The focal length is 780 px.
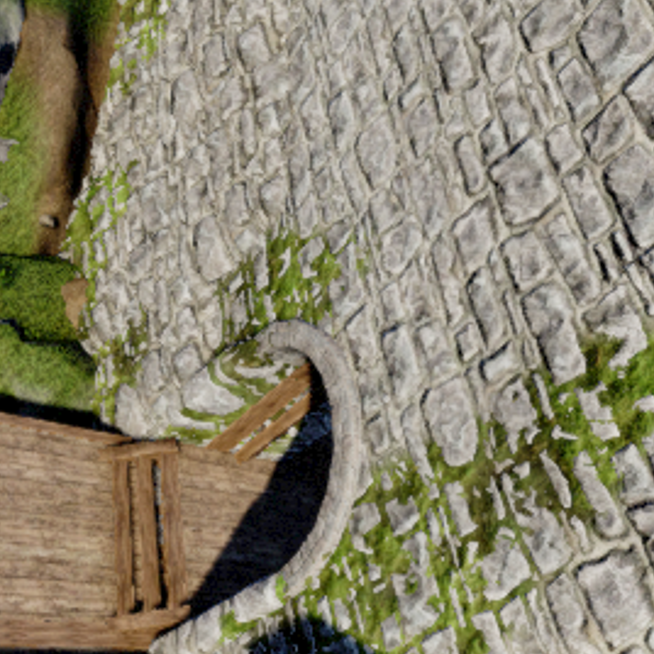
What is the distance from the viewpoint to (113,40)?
46.7 ft

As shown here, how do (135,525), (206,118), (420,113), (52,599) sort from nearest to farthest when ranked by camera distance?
(420,113)
(52,599)
(135,525)
(206,118)

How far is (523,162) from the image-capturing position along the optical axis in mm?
7392

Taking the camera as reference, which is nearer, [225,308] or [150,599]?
[150,599]

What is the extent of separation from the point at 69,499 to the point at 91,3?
27.4 feet

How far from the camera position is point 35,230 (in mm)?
13309

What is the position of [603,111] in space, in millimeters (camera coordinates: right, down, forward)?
(2243, -1700, 6853)

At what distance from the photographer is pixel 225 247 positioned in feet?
36.6

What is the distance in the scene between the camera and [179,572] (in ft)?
33.1

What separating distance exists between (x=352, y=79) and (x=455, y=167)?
2.52 meters

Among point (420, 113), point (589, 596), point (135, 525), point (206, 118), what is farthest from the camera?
point (206, 118)

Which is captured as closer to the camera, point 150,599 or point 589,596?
point 589,596

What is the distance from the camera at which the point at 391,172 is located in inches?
349

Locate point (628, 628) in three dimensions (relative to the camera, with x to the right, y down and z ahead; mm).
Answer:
(2124, 2151, 5374)

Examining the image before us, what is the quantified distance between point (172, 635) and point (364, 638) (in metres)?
3.41

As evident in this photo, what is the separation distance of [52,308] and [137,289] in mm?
1707

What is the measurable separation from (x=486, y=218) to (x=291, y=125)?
13.7ft

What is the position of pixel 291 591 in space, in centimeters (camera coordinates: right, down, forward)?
(-40, 289, 812)

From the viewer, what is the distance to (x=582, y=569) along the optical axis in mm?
5724

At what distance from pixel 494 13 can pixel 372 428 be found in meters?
4.23

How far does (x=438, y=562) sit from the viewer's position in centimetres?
680

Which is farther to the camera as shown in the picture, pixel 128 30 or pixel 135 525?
pixel 128 30

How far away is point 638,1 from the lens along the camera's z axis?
6.91 m
